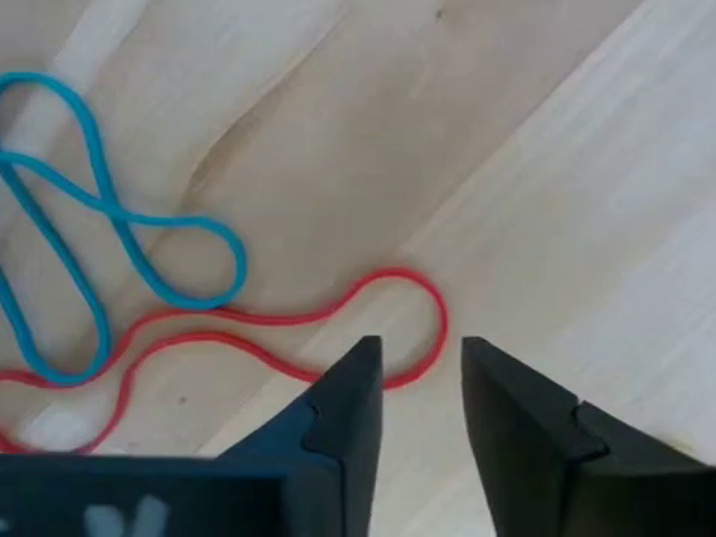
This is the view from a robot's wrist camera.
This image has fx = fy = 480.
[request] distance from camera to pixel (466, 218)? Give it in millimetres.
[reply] 121mm from the camera.
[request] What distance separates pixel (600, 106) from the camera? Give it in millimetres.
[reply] The depth is 112mm.
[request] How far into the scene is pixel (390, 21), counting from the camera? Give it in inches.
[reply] About 4.3in from the camera.
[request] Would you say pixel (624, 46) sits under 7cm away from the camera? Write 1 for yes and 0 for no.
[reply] 0
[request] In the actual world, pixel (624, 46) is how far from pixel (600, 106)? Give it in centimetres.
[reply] Roughly 1.3cm.
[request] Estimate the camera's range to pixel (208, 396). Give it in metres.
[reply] 0.139m or so.
